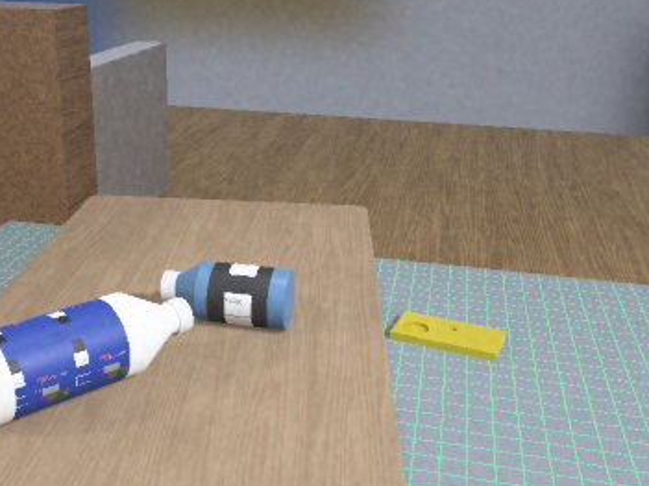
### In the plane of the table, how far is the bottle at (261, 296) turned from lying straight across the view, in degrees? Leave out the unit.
9

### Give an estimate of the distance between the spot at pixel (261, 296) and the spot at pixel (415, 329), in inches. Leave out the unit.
6

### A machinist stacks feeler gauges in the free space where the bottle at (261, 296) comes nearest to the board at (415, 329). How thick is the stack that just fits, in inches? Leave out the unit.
4

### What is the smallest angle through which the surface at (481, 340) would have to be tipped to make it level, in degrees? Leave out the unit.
1

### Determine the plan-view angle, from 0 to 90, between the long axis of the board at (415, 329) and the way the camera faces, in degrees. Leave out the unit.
70

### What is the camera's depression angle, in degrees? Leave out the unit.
20

